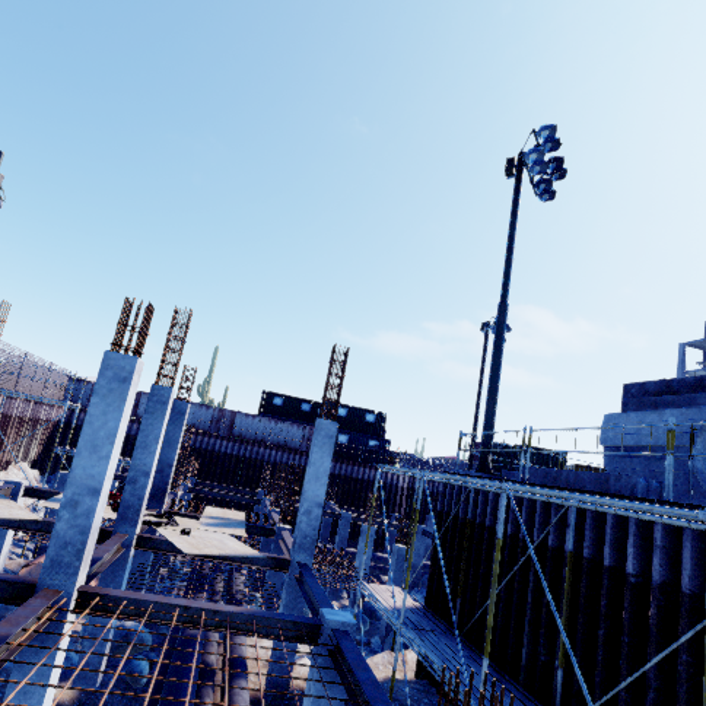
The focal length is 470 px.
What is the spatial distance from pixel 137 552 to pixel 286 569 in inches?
271

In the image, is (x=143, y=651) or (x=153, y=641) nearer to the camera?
(x=143, y=651)

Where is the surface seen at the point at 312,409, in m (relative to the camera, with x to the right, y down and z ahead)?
(-4.17, 5.72, 46.32)

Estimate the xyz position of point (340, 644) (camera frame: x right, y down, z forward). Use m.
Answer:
(-0.23, 4.95, 7.75)

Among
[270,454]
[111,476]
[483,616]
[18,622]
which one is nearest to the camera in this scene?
[18,622]

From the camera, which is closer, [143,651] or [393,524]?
[143,651]

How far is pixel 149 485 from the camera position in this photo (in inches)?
504

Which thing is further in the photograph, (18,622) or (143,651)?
(143,651)

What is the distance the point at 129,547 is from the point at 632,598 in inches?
455

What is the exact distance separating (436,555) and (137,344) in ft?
36.4

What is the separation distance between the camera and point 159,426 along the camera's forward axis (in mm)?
12917

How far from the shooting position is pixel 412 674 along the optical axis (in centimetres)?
1410

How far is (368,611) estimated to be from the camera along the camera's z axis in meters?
23.0

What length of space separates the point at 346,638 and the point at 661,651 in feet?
15.9

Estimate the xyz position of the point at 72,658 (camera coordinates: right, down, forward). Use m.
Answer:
(-8.09, 8.80, 12.62)

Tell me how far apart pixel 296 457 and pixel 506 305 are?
26.1 meters

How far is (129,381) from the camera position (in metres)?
8.33

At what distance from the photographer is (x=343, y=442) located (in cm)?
4149

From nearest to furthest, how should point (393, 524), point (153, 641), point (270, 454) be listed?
point (153, 641) < point (393, 524) < point (270, 454)

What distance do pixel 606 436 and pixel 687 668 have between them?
759 cm

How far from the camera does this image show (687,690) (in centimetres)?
661

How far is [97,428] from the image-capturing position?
8046mm

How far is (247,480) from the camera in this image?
36471mm
